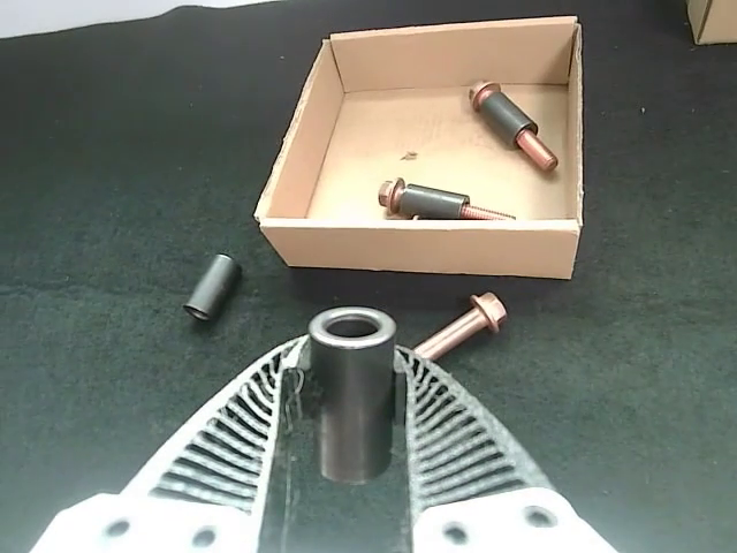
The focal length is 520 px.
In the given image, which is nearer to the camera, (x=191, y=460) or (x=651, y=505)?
(x=191, y=460)

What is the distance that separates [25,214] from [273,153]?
20.6 centimetres

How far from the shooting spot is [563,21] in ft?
1.03

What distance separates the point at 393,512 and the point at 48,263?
30.1cm

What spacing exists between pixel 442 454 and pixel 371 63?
13.04 inches

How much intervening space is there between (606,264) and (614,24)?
0.21 m

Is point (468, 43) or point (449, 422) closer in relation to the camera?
point (449, 422)

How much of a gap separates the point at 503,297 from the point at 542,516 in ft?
0.65

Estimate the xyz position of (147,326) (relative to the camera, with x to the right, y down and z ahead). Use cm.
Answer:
(-13.1, 3.6, 32.1)

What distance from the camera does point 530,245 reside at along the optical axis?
25.2 centimetres

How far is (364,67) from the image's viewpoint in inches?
14.80

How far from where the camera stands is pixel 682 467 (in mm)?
209

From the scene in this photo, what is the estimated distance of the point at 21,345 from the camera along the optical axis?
1.105 feet

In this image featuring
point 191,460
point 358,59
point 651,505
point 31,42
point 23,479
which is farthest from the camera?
point 31,42

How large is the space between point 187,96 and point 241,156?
0.11 meters

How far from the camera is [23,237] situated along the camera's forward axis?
399 mm

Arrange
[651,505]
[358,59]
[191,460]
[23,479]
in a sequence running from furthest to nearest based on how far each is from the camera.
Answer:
[358,59]
[23,479]
[651,505]
[191,460]

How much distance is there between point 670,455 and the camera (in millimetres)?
213

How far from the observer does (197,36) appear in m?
0.52

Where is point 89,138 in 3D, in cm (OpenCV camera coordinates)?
(-23.7, -11.2, 45.6)

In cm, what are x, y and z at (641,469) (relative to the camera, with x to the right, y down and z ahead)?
(11.3, 8.1, 21.3)

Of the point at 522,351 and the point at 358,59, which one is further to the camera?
the point at 358,59

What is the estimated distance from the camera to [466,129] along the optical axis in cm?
34.6
